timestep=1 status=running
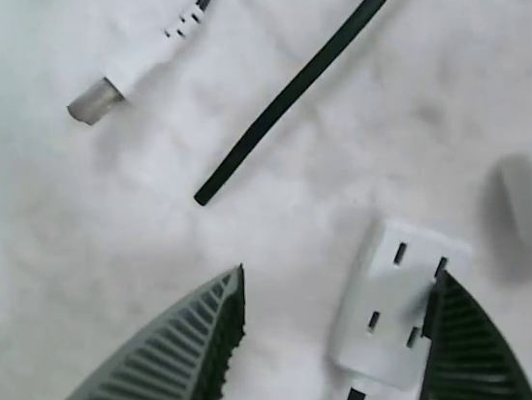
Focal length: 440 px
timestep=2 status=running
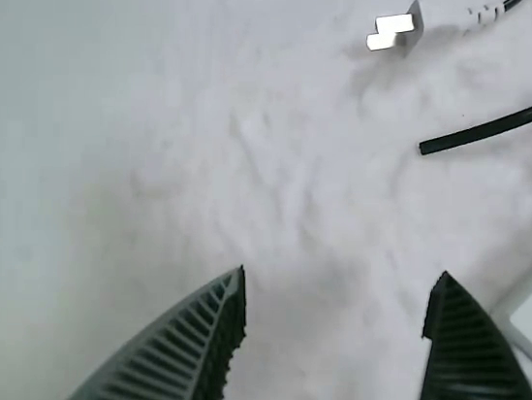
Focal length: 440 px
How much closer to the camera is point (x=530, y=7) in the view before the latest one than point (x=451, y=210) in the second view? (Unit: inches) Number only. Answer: 1.1
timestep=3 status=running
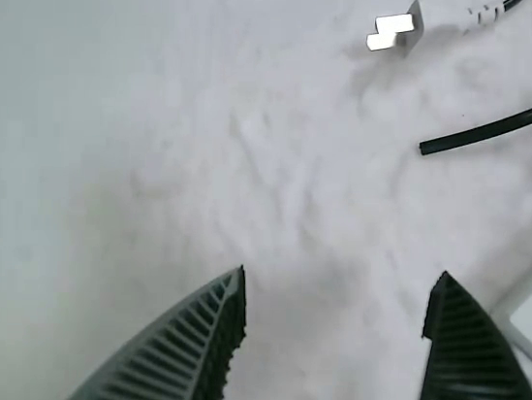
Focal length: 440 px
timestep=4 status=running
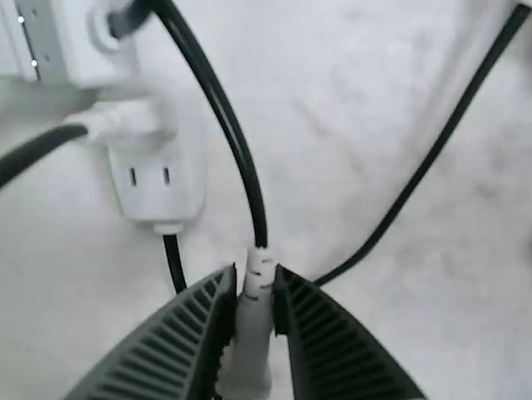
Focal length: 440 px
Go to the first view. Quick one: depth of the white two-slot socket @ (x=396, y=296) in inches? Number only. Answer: 5.3
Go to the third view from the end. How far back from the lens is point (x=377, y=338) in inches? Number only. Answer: 5.8
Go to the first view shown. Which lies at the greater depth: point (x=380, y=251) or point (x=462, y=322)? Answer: point (x=380, y=251)
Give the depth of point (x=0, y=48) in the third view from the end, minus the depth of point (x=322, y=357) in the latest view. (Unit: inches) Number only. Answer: 4.7
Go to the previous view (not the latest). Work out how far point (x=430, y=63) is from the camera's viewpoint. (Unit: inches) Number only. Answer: 6.4
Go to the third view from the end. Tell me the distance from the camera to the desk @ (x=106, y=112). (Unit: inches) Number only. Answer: 7.6
